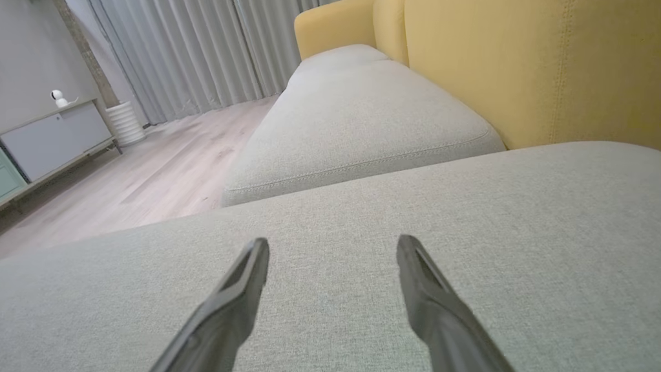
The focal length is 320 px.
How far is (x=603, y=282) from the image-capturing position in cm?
20.0

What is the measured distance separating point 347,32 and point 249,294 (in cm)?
275.4

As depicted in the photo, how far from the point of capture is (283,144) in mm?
687

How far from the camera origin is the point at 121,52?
11.306ft

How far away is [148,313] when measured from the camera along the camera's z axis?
10.35 inches

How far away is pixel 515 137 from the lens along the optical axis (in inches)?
22.98

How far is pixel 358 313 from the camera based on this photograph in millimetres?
216

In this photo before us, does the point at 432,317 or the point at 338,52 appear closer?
the point at 432,317

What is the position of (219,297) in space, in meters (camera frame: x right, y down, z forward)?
(-0.029, 0.029, 0.081)

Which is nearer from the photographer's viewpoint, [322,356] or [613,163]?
[322,356]

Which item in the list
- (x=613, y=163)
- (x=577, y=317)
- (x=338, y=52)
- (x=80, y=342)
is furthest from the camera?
(x=338, y=52)

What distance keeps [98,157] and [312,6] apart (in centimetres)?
244.9

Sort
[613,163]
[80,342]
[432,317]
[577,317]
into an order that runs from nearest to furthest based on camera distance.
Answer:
[432,317] → [577,317] → [80,342] → [613,163]

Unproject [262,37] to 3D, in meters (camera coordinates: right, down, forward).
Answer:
(-0.685, -1.485, 3.382)

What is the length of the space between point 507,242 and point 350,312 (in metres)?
0.138

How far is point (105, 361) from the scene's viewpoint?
22.6 centimetres

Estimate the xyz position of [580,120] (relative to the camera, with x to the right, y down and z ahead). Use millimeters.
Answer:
(381, -99, 491)

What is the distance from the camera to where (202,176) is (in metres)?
1.767

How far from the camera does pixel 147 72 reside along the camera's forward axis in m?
3.528

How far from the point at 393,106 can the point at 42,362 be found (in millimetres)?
704

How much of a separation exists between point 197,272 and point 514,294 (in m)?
0.270

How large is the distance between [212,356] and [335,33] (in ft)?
9.169

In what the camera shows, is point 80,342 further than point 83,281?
No
